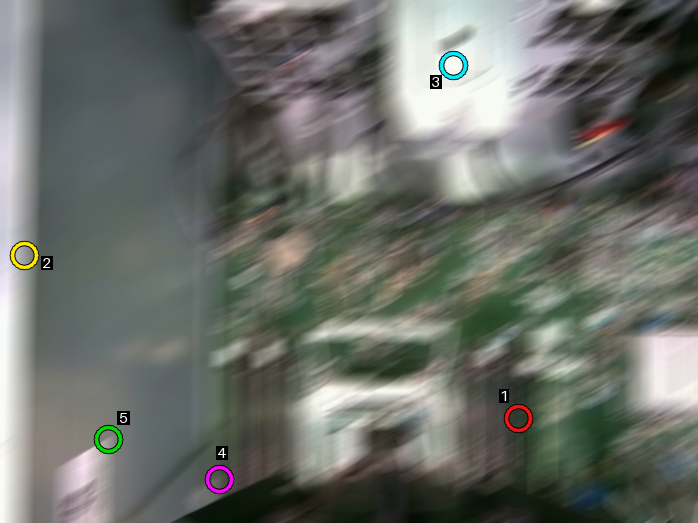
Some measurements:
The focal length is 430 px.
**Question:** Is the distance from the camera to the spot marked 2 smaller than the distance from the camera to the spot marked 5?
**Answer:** Yes.

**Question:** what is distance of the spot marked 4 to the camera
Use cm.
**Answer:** 24.3

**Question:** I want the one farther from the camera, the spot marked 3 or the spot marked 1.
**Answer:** spot marked 1

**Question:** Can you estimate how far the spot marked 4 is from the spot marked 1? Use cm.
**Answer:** 16.9

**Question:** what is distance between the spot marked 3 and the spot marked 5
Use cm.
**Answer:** 18.3

